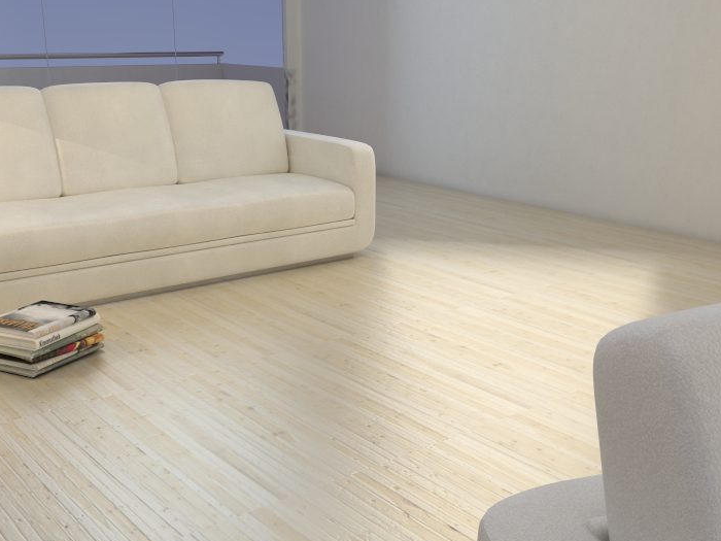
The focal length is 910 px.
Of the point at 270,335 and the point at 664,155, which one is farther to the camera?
the point at 664,155

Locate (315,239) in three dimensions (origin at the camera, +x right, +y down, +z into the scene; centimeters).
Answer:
(-22, -15, 443)

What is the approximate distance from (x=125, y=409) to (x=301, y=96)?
550 centimetres

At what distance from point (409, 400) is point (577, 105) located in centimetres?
331

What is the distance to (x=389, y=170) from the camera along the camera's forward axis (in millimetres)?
7145

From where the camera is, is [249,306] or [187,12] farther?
[187,12]

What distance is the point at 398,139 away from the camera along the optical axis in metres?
7.01

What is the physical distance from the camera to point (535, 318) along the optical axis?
3660 mm

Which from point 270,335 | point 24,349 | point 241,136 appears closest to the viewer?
point 24,349

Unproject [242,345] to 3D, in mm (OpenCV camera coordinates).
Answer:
(-431, 276, 3359)

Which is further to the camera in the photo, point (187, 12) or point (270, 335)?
point (187, 12)

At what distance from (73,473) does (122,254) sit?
1595 mm

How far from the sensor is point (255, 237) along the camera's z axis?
422cm

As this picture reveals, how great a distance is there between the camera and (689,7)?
4.90m

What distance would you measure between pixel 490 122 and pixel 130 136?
107 inches

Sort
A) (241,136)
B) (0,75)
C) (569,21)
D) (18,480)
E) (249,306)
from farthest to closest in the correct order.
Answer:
(0,75)
(569,21)
(241,136)
(249,306)
(18,480)

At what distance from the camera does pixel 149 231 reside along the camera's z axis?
388 centimetres

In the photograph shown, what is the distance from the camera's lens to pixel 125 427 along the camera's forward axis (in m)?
2.68

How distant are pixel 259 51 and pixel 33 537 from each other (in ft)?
19.9

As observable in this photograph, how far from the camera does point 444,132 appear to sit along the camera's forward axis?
659 cm

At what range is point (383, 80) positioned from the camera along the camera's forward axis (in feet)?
23.1

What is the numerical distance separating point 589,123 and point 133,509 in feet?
13.6

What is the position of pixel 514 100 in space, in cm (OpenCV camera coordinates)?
(101, -112, 600)
